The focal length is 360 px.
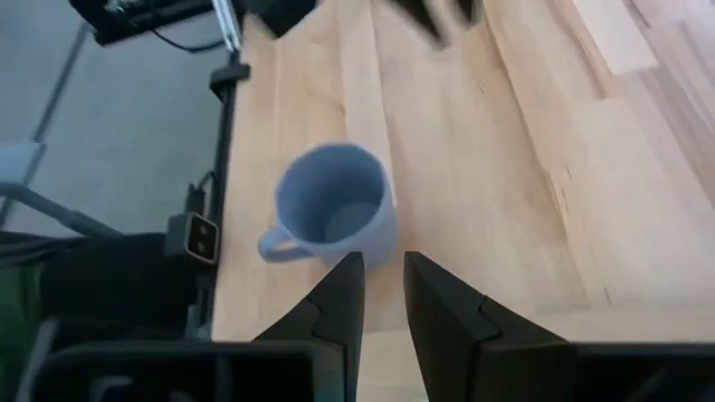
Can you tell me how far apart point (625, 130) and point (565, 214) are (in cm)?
10.8

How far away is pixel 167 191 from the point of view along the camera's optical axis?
5.265 feet

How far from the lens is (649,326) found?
0.762 ft

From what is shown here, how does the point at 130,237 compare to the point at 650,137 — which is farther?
the point at 130,237

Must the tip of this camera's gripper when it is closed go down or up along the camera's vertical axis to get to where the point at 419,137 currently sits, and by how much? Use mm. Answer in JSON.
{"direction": "up", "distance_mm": 90}

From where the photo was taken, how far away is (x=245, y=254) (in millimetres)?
381

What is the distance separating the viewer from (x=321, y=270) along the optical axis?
1.152ft

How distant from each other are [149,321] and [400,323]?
605 millimetres

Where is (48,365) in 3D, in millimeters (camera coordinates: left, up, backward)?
(30, -16, -35)

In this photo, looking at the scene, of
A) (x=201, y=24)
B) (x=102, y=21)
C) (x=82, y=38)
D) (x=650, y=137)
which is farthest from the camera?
(x=82, y=38)

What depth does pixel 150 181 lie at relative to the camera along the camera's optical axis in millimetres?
1662

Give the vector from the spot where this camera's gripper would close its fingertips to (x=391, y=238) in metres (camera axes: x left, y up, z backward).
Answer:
(-0.020, -0.012, -0.211)

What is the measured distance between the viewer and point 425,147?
382 millimetres

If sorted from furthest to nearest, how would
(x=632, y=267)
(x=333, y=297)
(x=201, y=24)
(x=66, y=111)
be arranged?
(x=66, y=111), (x=201, y=24), (x=632, y=267), (x=333, y=297)

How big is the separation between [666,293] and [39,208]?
102.5cm

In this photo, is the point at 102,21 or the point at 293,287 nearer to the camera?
the point at 293,287

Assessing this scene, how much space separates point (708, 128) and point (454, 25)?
283 millimetres

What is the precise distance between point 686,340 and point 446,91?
301mm

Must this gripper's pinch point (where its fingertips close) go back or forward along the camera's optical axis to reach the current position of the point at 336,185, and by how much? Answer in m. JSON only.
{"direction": "forward", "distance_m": 0.217}

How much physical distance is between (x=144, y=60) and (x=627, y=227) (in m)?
2.51

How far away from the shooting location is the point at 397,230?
34.3 centimetres

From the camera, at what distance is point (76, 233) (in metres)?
0.85

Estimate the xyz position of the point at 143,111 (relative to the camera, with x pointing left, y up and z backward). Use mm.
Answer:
(1142, 497, -1914)

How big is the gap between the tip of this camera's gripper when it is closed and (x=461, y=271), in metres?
0.23

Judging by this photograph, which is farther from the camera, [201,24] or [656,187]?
[201,24]

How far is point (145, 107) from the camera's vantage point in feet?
6.29

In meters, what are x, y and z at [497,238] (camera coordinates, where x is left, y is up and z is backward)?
(-0.125, -0.031, -0.323)
